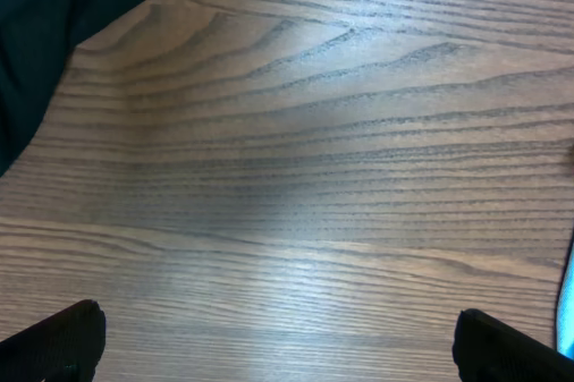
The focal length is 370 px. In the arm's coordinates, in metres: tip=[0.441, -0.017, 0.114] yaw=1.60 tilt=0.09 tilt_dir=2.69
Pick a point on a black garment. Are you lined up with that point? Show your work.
Black garment: at (0, 32)
Spot straight below the gripper: (272, 172)
Offset right in the picture ≈ -0.116 m
Offset up in the picture ≈ 0.071 m
Picture right, in the arm's axes = (cos(yaw), sin(yaw)) = (cos(1.60), sin(1.60)) = (-0.029, 1.000)
Picture up, in the arm's axes = (-sin(yaw), cos(yaw)) = (-1.000, -0.029)
Move = offset right × picture right + offset up × picture up = -0.116 × (-0.029, 1.000) + 0.071 × (-1.000, -0.029) = (-0.068, -0.118) m
Target = tip + move = (0.441, -0.017) + (-0.068, -0.118) = (0.373, -0.135) m
Distance to move = √((-0.068)² + (-0.118)²) = 0.136 m
Lined up (within 0.02 m)? 0.136 ≥ 0.02, so no
